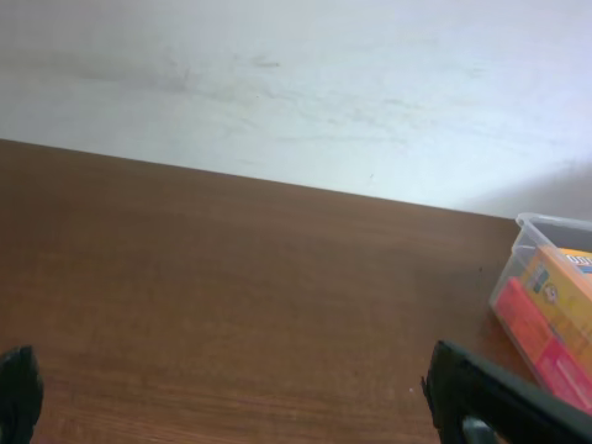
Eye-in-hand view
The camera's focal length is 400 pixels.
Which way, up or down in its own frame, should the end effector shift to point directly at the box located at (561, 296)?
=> Down
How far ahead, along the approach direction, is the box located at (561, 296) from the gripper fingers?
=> 19.5cm
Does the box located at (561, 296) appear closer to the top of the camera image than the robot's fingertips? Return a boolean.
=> True
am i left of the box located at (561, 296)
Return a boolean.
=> True
